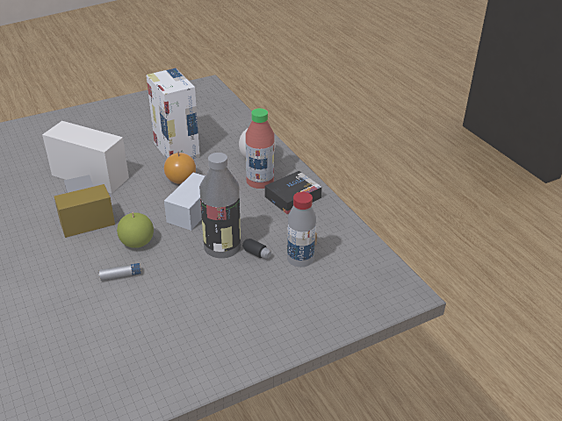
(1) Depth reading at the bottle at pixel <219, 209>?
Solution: Depth: 108.0 cm.
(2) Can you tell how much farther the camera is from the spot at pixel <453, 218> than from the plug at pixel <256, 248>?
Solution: Looks like 133.9 cm.
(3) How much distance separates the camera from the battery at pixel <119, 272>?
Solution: 109.2 cm from the camera.
